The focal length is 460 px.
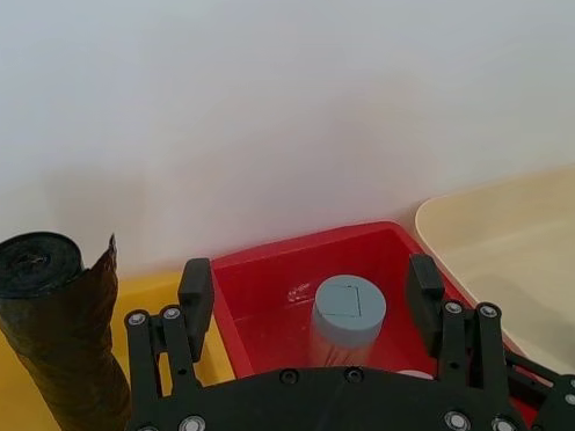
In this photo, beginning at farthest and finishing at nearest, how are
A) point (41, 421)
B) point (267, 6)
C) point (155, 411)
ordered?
point (41, 421)
point (267, 6)
point (155, 411)

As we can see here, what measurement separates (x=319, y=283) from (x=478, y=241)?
0.625ft

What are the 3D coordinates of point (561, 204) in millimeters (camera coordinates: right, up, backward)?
(312, 12, -509)

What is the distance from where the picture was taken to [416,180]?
16.19 inches

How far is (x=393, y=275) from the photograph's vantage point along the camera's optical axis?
41.1cm

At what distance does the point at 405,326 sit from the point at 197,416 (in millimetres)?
328

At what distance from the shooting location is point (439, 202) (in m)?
0.429

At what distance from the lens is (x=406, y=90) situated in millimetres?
351

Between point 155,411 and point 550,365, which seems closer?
point 155,411

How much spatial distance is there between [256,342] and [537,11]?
0.347 m

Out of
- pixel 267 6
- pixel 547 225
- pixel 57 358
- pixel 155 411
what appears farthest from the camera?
pixel 547 225

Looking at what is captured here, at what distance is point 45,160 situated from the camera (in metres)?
0.282

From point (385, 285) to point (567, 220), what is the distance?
0.264 metres

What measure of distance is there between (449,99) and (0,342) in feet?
1.250

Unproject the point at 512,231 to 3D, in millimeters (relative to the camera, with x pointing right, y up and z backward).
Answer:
(249, -17, -497)

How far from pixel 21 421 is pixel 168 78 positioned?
0.260m

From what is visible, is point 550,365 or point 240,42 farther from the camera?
point 550,365

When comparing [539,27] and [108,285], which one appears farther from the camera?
[539,27]

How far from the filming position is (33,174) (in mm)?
284

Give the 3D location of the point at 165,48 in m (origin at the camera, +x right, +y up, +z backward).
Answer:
(-0.071, 0.097, -0.271)

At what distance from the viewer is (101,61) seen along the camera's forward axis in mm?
262

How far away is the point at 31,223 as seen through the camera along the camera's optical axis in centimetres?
30.1

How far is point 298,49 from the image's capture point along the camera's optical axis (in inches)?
11.84
